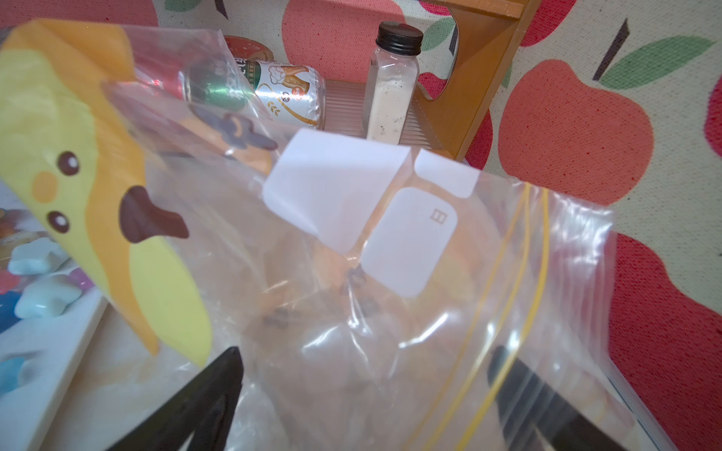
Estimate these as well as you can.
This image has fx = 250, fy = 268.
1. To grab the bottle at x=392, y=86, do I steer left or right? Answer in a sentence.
Relative to the gripper, the bottle at x=392, y=86 is on the right.
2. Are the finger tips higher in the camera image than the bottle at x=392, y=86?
No.
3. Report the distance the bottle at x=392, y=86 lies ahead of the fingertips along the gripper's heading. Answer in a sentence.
The along-axis distance from the fingertips to the bottle at x=392, y=86 works out to 21.4 centimetres.
